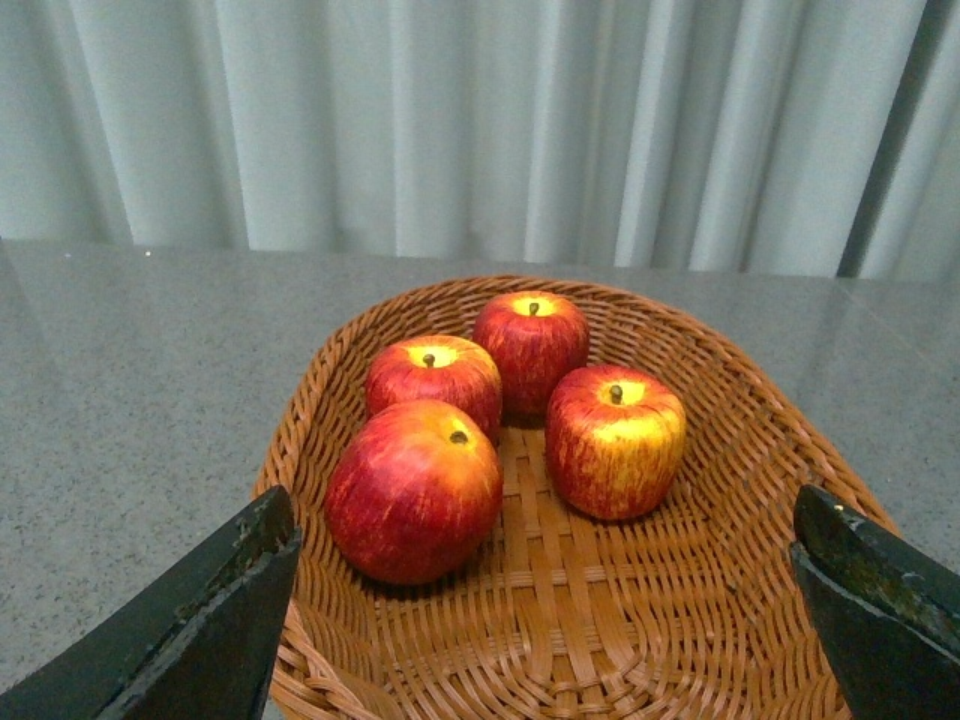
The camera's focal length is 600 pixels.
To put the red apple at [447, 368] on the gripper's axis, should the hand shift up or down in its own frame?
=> down
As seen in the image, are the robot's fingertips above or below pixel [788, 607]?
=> above
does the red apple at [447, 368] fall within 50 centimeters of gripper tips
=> yep
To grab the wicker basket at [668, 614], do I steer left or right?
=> right
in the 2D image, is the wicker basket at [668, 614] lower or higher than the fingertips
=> lower
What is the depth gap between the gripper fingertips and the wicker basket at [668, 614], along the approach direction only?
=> approximately 8.8 centimeters
